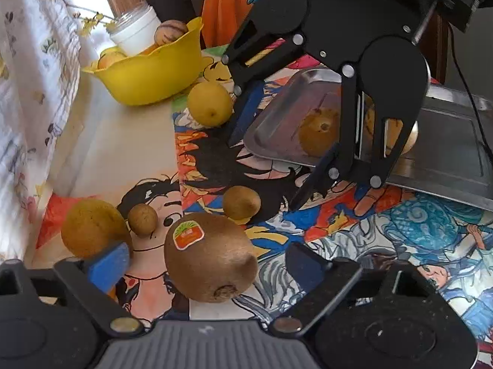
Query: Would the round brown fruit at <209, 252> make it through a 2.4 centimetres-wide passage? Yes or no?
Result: no
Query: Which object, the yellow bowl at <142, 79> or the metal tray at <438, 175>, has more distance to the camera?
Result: It would be the yellow bowl.
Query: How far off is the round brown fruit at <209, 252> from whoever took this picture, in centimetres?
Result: Depth: 15.0 centimetres.
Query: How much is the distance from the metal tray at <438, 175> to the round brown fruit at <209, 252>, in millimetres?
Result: Somewhere around 208 millimetres.
